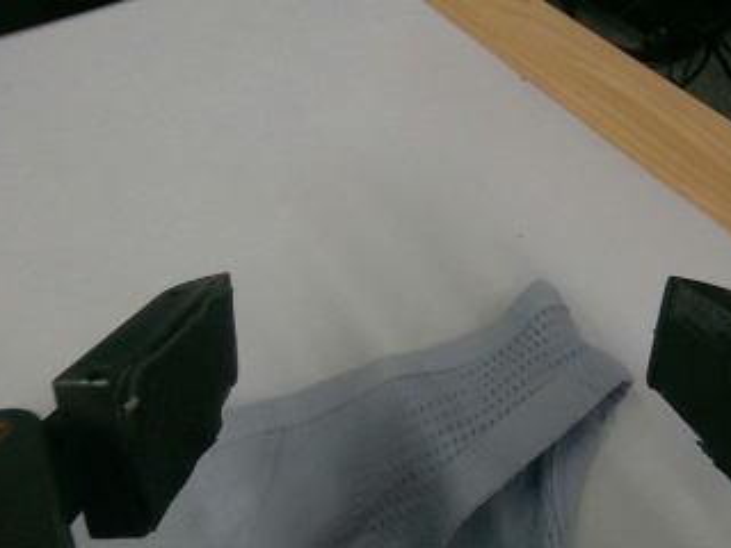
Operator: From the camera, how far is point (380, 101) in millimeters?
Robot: 268 millimeters
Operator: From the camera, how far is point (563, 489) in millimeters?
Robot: 150 millimeters
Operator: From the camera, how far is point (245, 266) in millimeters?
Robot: 211 millimeters
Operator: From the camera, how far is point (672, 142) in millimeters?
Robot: 270 millimeters
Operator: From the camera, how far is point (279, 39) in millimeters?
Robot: 301 millimeters
